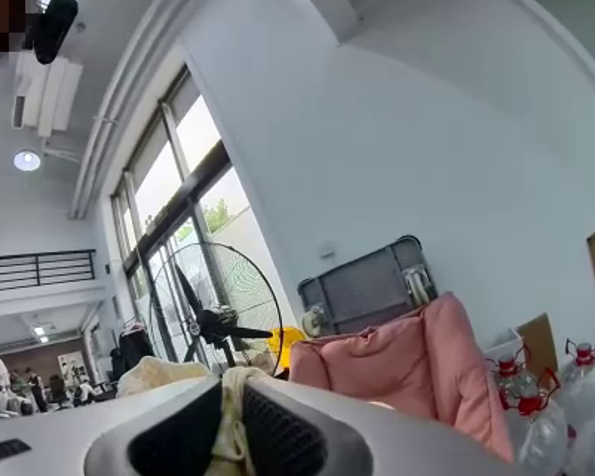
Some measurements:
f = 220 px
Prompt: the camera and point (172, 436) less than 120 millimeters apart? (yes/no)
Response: yes

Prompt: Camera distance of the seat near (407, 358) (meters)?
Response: Around 0.672 meters.

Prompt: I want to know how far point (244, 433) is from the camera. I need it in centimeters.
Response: Approximately 8.7 centimeters.

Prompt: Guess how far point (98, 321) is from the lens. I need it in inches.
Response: 141.9 inches or so.

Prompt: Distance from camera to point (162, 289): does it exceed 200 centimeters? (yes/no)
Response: yes

